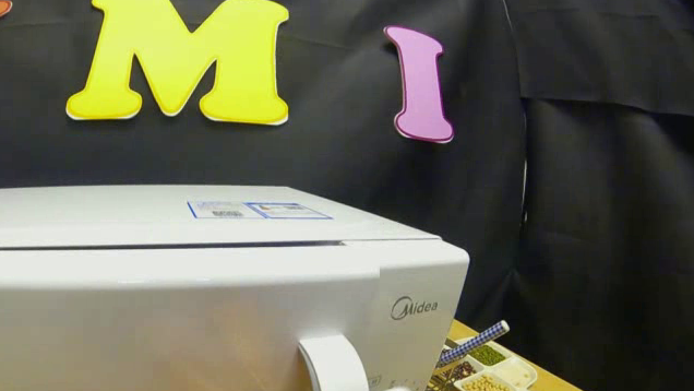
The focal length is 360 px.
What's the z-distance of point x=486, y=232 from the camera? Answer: 0.781 meters
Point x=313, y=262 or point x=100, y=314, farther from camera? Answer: point x=313, y=262
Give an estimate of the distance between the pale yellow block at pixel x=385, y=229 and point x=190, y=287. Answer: not in this picture
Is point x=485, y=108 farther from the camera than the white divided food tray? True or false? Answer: true
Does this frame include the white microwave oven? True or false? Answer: true
